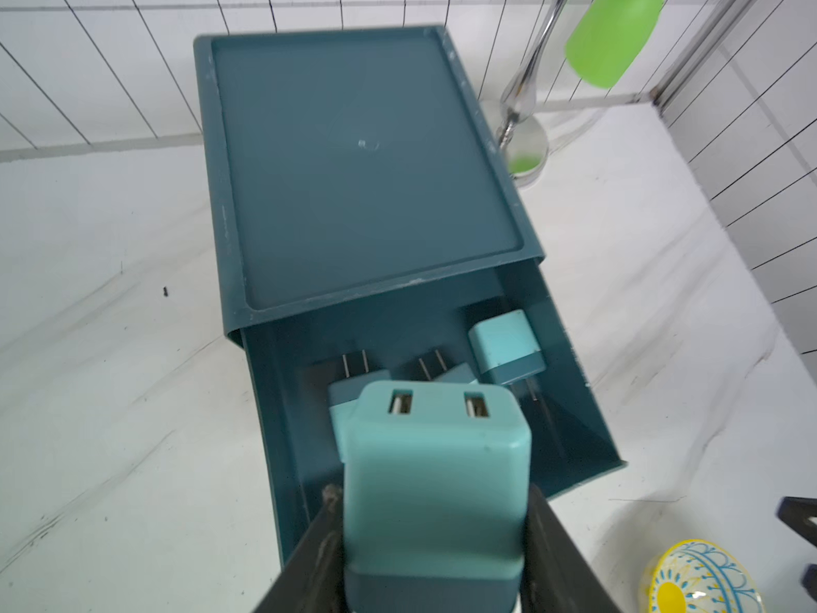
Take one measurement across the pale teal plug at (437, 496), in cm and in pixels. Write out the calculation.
True span ≈ 3.8 cm
Edges: (344, 496), (528, 496)
Span in pixels = 528 - 344 = 184 px
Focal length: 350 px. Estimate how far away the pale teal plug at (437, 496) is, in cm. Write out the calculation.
Distance = focal length × true span / span in pixels = 350 × 3.8 / 184 = 7.2 cm
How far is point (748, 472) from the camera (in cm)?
42.6
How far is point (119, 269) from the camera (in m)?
0.39
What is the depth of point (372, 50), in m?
0.26
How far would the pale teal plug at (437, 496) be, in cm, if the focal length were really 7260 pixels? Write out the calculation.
Distance = focal length × true span / span in pixels = 7260 × 3.8 / 184 = 149.9 cm
